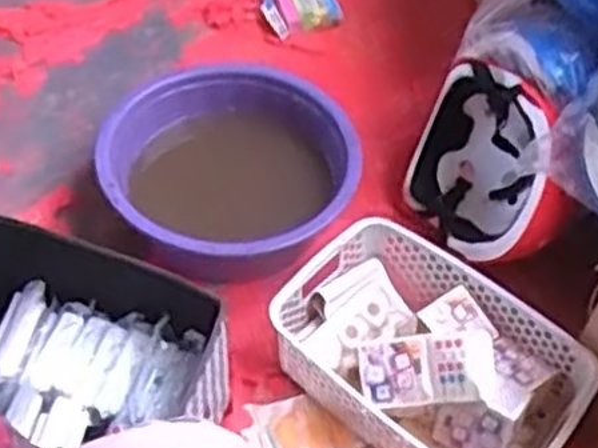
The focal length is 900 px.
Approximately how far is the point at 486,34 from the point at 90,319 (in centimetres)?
53.5

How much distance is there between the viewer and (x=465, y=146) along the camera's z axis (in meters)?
1.098

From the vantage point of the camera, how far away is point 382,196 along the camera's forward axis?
1.201 meters

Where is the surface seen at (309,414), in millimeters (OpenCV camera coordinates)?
(10, 200, 942)

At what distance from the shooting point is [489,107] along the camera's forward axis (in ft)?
3.510

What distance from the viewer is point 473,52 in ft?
3.426

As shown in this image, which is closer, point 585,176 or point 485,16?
point 585,176

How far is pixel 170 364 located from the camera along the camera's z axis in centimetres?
86.7

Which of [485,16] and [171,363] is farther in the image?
[485,16]

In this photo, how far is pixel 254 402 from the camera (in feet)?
3.053

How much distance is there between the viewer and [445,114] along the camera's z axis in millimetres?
1084

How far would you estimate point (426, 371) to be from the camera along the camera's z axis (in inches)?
33.40

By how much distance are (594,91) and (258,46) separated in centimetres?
56.9

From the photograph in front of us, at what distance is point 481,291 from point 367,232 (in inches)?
5.38

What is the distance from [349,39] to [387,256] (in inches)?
17.06

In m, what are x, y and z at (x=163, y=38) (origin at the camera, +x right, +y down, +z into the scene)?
(-0.198, -0.270, 1.321)

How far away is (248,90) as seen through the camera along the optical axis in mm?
1106

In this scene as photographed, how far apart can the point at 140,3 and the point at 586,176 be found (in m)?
0.777

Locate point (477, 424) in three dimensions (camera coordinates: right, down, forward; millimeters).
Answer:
(164, 186, 834)

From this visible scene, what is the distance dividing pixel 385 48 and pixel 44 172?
0.497m
